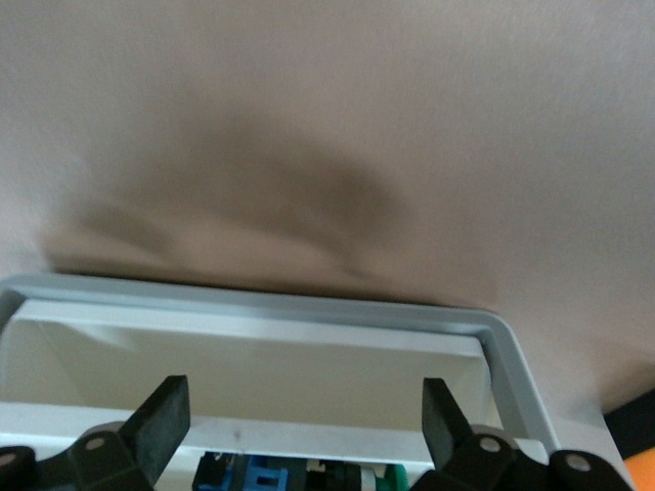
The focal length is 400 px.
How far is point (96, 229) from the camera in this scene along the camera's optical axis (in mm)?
203

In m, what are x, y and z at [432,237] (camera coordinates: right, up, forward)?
(0.050, 0.006, 0.194)

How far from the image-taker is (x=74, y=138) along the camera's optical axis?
6.69 inches

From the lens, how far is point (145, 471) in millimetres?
115

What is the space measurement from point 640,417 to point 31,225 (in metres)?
0.397

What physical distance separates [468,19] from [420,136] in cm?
4.3

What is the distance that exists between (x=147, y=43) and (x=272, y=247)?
10.3 centimetres

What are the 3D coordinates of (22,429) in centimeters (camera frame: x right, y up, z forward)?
(-12.2, -7.1, 15.5)

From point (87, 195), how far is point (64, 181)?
1.1cm

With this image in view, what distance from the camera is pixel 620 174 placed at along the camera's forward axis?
16.5 centimetres

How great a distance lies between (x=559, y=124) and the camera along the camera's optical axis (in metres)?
0.153

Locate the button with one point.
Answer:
(381, 477)

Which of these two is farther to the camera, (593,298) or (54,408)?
(593,298)

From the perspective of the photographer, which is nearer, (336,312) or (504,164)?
(504,164)

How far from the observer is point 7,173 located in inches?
7.24

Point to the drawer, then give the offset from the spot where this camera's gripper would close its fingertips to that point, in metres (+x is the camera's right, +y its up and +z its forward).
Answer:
[257, 353], offset (-0.031, 0.004, 0.059)

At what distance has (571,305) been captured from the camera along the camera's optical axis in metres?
0.219

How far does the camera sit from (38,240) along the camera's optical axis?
0.693ft
